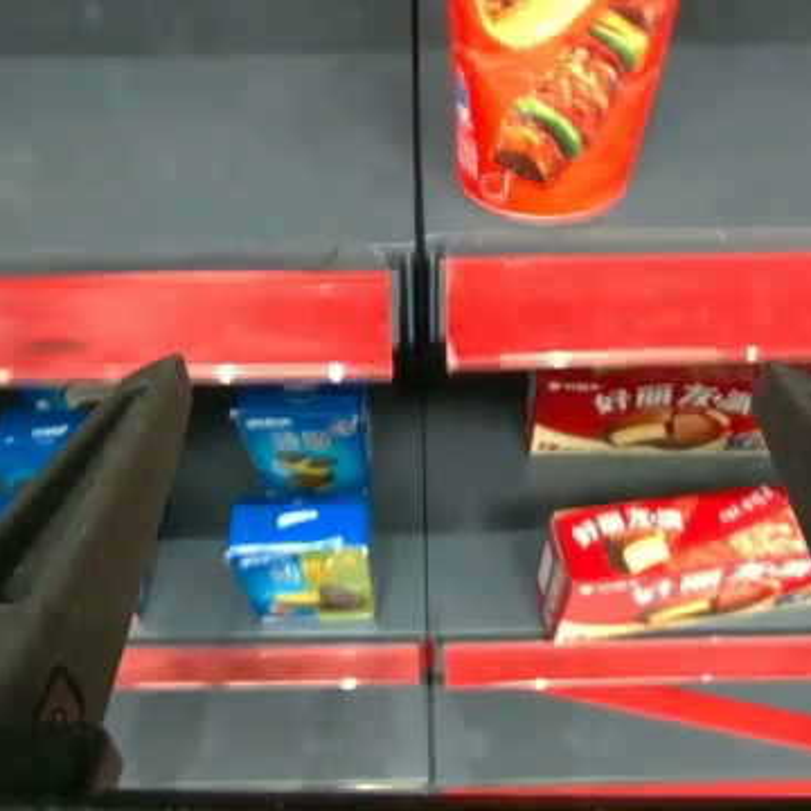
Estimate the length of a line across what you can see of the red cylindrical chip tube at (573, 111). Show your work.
True size ≈ 6.5 cm
Edges: (456, 111), (647, 111)
Size in pixels = 647 − 456 = 191 px
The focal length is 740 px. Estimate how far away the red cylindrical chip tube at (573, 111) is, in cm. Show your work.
Distance from the camera = focal length × true size / size in pixels = 740 × 6.5 / 191 = 25.2 cm
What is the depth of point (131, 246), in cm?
27.0
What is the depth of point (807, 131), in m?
0.302
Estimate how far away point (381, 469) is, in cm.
69.2
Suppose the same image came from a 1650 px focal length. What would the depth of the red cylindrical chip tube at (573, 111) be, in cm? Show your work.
Distance from the camera = focal length × true size / size in pixels = 1650 × 6.5 / 191 = 56.2 cm
